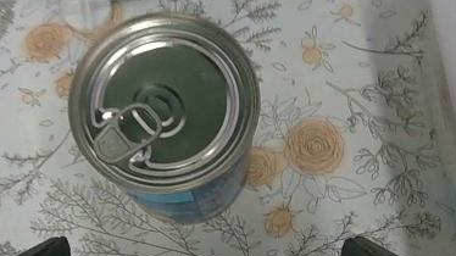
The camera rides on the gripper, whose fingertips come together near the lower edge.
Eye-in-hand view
fingertip distance (the green can located at (165, 89)): 9.4 centimetres.
